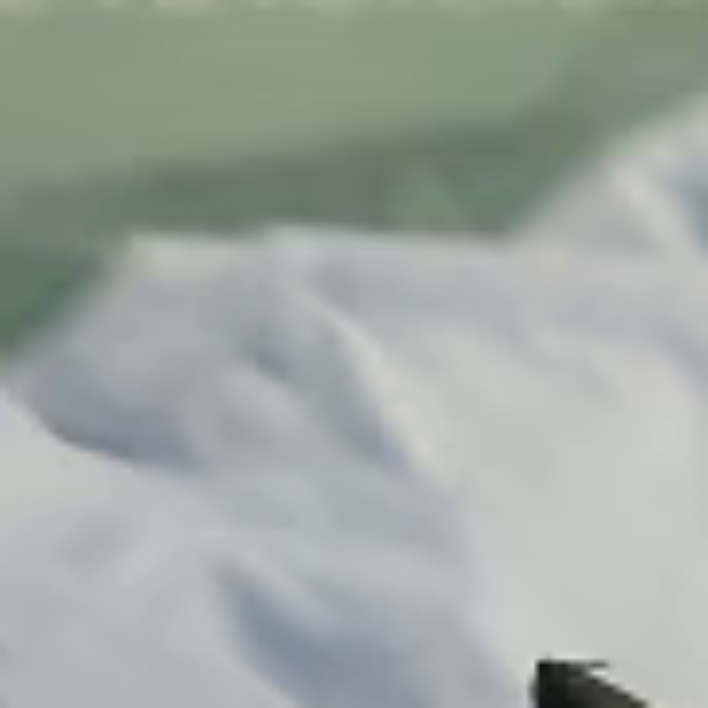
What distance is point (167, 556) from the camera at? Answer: I'd estimate 33.9 cm.
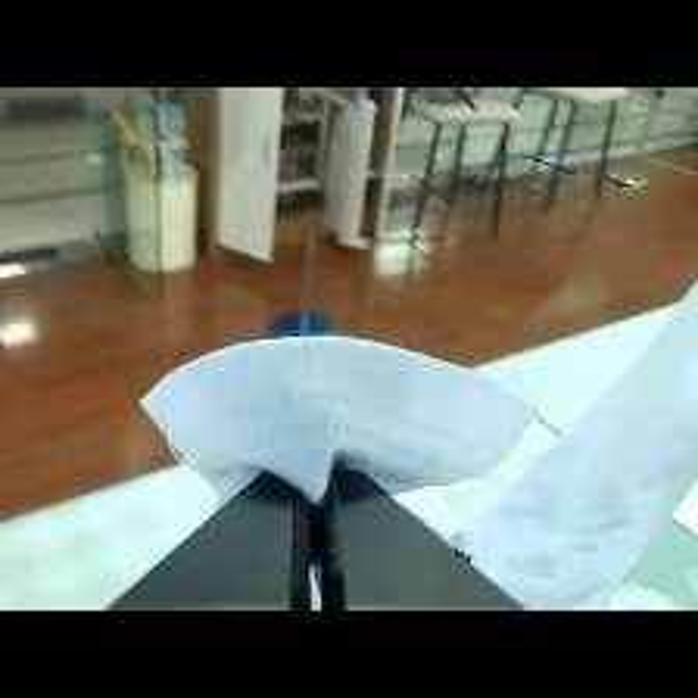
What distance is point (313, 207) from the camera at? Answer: I'd estimate 296.9 cm.
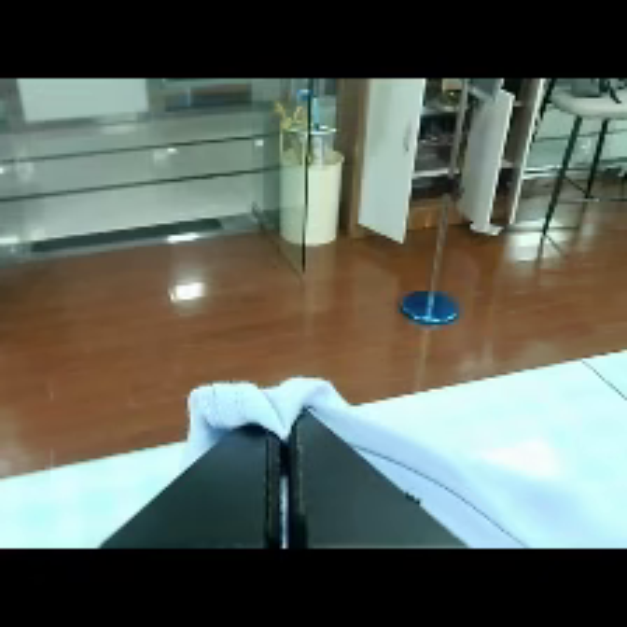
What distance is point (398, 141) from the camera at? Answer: I'd estimate 247.7 cm.
